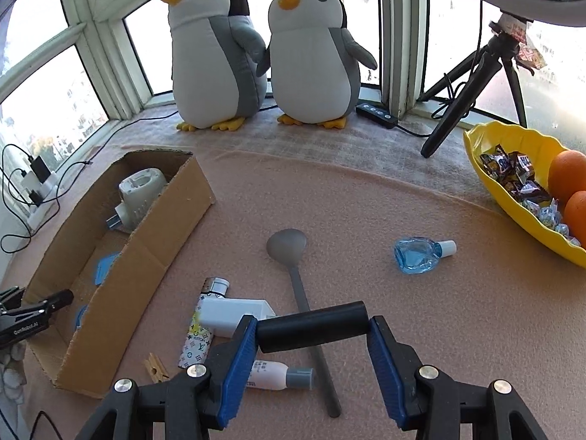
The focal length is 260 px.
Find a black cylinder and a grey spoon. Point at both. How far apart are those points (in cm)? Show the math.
Black cylinder: at (312, 325), depth ≈ 11.5 cm
Grey spoon: at (297, 290), depth ≈ 20.3 cm
Difference across the image ≈ 1.2 cm
Depth difference = 20.3 − 11.5 = 8.8 cm
Total distance = √(difference across the image² + depth difference²) = √(1.2² + 8.8²) = 8.9 cm
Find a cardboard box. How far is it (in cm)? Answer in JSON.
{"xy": [142, 256], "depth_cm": 18.9}
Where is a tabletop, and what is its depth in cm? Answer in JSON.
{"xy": [437, 340], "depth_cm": 17.1}
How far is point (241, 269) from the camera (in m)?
0.223
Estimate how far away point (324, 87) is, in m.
0.286
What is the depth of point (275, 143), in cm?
33.0
